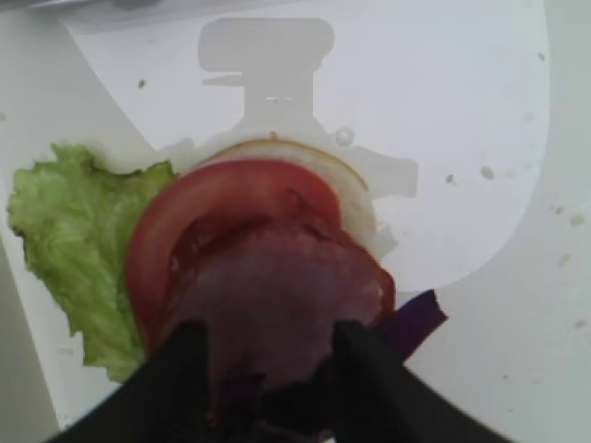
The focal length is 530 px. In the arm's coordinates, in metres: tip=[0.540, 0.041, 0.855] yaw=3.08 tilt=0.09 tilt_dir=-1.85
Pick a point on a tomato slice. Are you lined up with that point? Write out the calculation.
Tomato slice: at (179, 218)
Where the gripper would land: (269, 323)
Gap right in the image: about -0.023 m
Gap up in the image: about 0.027 m
Image right, in the arm's axes = (cos(yaw), sin(yaw)) = (cos(3.08), sin(3.08)) = (-0.998, 0.062)
Image up, in the arm's axes = (-sin(yaw), cos(yaw)) = (-0.062, -0.998)
Move = gap right * image right + gap up * image up = -0.023 * (-0.998, 0.062) + 0.027 * (-0.062, -0.998) = (0.021, -0.028) m
Target = tip + move = (0.540, 0.041) + (0.021, -0.028) = (0.561, 0.013) m
Length of the move = sqrt(0.021^2 + (-0.028)^2) = 0.035 m
Lined up (within 0.02 m)? 0.035 >= 0.02, so no
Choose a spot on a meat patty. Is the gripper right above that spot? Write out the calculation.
Meat patty: at (289, 288)
Where the gripper would land: (269, 323)
Gap right in the image: about 0.005 m
Gap up in the image: about 0.009 m
Image right, in the arm's axes = (cos(yaw), sin(yaw)) = (cos(3.08), sin(3.08)) = (-0.998, 0.062)
Image up, in the arm's axes = (-sin(yaw), cos(yaw)) = (-0.062, -0.998)
Move = gap right * image right + gap up * image up = 0.005 * (-0.998, 0.062) + 0.009 * (-0.062, -0.998) = (-0.006, -0.009) m
Target = tip + move = (0.540, 0.041) + (-0.006, -0.009) = (0.534, 0.032) m
Length of the move = sqrt((-0.006)^2 + (-0.009)^2) = 0.011 m
Lined up (within 0.02 m)? 0.011 < 0.02, so yes
